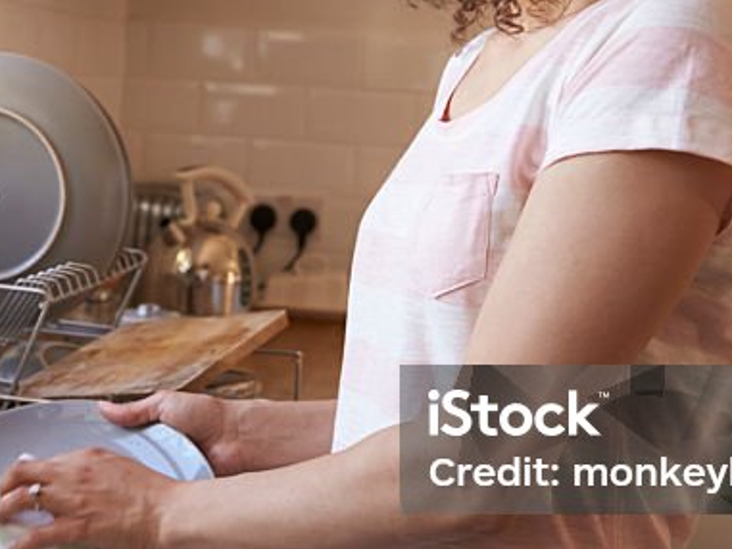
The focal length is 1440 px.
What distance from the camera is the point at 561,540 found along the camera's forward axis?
34.8 inches

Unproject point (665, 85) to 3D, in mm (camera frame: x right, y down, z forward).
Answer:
(153, -98, 763)

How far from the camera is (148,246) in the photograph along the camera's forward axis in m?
2.40

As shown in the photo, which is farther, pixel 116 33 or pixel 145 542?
pixel 116 33

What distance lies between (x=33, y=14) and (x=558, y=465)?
1.53 meters

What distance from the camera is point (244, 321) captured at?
168 cm

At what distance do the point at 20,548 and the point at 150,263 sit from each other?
54.0 inches

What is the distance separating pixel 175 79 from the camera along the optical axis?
2.76m

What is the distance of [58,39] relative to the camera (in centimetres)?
231

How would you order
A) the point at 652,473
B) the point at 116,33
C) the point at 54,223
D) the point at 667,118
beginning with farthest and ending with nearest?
the point at 116,33 > the point at 54,223 > the point at 652,473 > the point at 667,118

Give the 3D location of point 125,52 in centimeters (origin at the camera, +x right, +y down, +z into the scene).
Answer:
(-47, -43, 275)

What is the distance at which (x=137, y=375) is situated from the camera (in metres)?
1.37

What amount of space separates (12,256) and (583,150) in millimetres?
917

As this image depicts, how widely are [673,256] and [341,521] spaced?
25 centimetres

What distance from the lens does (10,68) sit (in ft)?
5.01

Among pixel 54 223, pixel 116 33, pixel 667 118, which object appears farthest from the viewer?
pixel 116 33

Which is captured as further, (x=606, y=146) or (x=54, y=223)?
(x=54, y=223)

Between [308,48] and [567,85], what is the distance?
1968 millimetres

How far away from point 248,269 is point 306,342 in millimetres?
165

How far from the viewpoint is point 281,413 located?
1.17 meters

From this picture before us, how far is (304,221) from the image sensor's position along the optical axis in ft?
8.96

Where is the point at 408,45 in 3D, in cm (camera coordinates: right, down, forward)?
(8, -43, 272)
